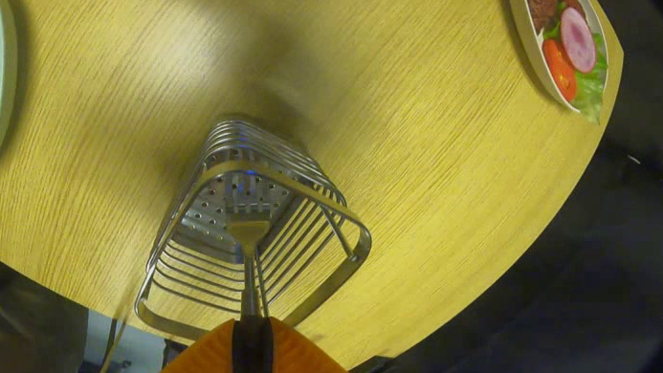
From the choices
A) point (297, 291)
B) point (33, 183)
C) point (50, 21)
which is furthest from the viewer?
point (297, 291)

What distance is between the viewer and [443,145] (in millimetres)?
235

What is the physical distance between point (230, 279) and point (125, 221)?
0.101 m

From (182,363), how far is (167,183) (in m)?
0.148

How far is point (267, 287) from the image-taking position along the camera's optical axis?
264 mm

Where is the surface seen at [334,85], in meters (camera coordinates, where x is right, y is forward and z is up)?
(0.004, 0.195, 0.075)

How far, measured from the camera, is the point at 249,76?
179 mm

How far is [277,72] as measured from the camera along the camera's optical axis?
0.600 ft

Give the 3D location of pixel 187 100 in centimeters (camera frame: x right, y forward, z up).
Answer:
(-8.7, 17.5, 6.3)

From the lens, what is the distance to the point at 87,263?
0.197 meters

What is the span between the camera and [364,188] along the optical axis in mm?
238

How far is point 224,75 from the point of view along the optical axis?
0.573 feet

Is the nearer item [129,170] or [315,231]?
[129,170]

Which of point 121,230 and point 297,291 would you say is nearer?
point 121,230

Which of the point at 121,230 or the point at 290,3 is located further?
the point at 121,230

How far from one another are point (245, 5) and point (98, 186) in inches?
6.87

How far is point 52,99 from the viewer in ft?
0.462

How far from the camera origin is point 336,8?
0.171 metres

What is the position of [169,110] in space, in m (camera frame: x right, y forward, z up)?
(-0.099, 0.174, 0.057)

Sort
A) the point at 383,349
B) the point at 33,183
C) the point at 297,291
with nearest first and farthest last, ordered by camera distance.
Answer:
the point at 33,183 → the point at 297,291 → the point at 383,349

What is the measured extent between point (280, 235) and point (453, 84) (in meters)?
0.185

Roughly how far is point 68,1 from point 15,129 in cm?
11.5

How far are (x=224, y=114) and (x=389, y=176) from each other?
0.131 meters
